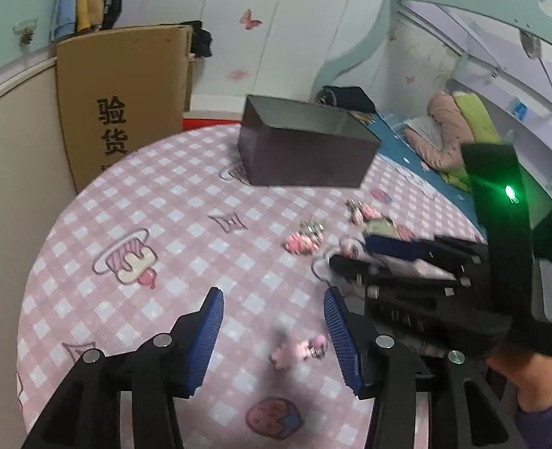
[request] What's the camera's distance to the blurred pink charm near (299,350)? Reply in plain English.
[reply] Measured from the camera, the blurred pink charm near (299,350) is 5.8 in away.
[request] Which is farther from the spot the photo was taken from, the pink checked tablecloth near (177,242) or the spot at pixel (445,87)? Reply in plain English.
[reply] For the pink checked tablecloth near (177,242) versus the spot at pixel (445,87), the deeper object is the spot at pixel (445,87).
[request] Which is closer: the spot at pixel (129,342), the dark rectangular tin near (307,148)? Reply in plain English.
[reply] From the camera's viewpoint, the closer of the spot at pixel (129,342) and the dark rectangular tin near (307,148) is the spot at pixel (129,342).
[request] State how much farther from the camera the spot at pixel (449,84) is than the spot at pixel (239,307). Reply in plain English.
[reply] The spot at pixel (449,84) is farther from the camera than the spot at pixel (239,307) by 53.1 in.
